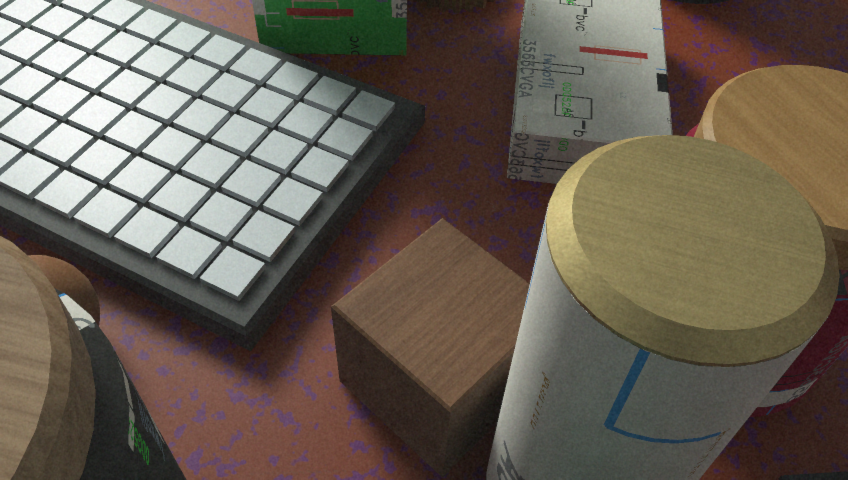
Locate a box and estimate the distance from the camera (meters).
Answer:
(585, 82), 0.326 meters

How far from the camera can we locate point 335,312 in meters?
0.23

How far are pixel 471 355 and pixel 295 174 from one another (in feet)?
0.39

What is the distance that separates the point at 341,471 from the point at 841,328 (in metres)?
0.15

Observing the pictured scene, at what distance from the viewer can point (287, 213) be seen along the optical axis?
0.29m

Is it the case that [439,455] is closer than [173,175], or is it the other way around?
[439,455]

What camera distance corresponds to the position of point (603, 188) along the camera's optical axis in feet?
0.48

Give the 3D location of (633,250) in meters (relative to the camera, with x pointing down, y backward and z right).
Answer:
(0.002, -0.139, 0.037)

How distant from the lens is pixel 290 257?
28.5cm

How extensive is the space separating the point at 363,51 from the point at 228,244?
0.434 feet

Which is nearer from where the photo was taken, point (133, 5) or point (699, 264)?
point (699, 264)

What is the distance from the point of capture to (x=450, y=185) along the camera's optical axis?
12.87 inches

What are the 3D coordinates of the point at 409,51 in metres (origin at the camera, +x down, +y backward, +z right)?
(-0.090, -0.379, -0.007)

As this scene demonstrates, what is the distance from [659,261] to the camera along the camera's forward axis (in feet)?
0.45

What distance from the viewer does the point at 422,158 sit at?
33.6 centimetres

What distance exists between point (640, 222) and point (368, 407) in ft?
0.48

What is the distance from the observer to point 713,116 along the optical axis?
0.701 feet

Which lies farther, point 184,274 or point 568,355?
point 184,274
